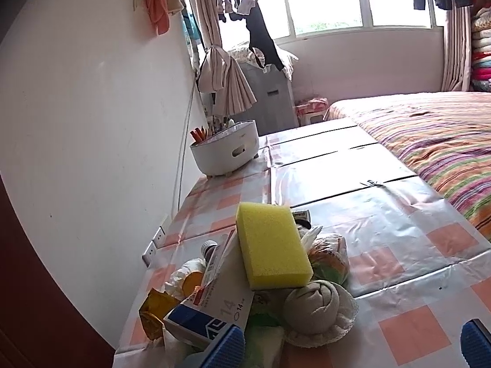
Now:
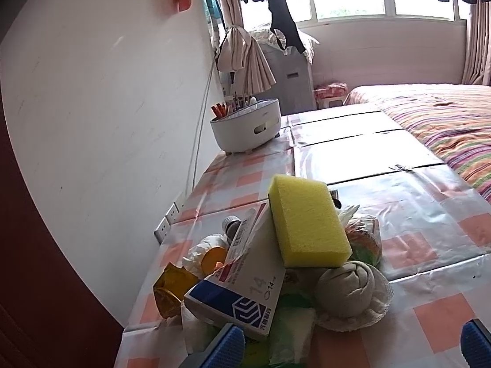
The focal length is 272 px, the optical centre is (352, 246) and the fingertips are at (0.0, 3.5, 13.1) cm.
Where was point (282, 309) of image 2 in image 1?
[253, 329]
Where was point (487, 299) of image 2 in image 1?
[453, 310]
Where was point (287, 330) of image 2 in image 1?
[257, 348]
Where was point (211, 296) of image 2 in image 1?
[186, 319]
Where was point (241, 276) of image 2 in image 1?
[212, 299]
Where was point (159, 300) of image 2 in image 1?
[144, 323]
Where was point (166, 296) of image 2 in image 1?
[151, 319]
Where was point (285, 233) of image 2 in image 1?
[249, 258]
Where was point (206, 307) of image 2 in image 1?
[183, 329]
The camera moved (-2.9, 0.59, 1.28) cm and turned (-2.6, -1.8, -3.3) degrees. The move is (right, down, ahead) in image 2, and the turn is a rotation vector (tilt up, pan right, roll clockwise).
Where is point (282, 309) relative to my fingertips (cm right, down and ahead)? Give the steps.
Match in image 1: (253, 329)
Lens distortion: too large to triangulate
Depth: about 23.0 cm
Right of the camera: about -6.1 cm
Down from the camera: about 5.6 cm
From the fingertips = (right, down, depth) - fingertips = (-6.1, 5.6, 23.0) - (0.0, 3.5, 13.1) = (-6.1, 2.1, 9.9) cm
Between the fingers? no
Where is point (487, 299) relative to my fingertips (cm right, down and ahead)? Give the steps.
Match in image 1: (453, 310)
Lens distortion: too large to triangulate
Depth: about 25.3 cm
Right of the camera: about 13.9 cm
Down from the camera: about 5.5 cm
From the fingertips = (right, down, depth) - fingertips = (13.9, 5.5, 25.3) - (0.0, 3.5, 13.1) = (13.9, 2.0, 12.2) cm
Between the fingers? no
